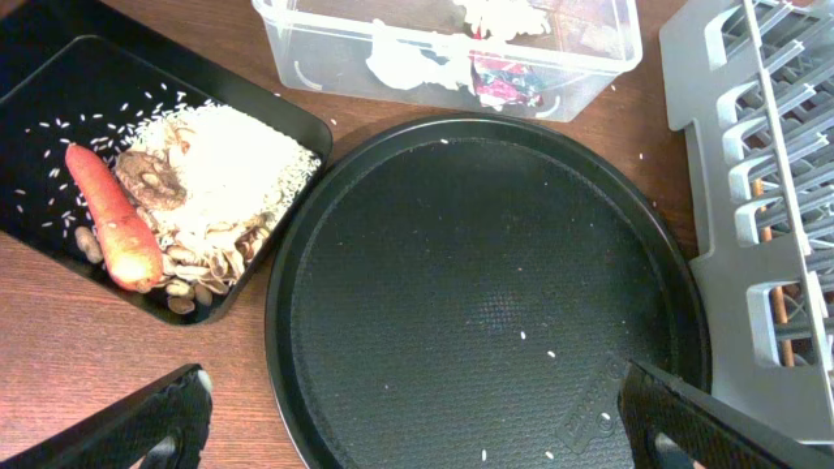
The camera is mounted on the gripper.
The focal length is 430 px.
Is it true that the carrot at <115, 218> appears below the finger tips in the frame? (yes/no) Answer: No.
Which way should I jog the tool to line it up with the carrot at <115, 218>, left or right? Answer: For the carrot at <115, 218>, it's left.
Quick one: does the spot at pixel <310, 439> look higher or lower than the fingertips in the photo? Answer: The spot at pixel <310, 439> is lower in the photo.
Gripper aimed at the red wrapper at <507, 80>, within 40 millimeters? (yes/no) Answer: no
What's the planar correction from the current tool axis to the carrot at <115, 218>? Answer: It's 210 millimeters left and 45 millimeters down in the gripper's frame.
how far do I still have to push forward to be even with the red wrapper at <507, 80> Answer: 316 millimeters forward.
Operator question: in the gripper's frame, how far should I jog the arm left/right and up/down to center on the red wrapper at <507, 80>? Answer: Move 77 millimeters right and 32 millimeters up.
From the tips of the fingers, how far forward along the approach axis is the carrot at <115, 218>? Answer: 195 millimeters forward.
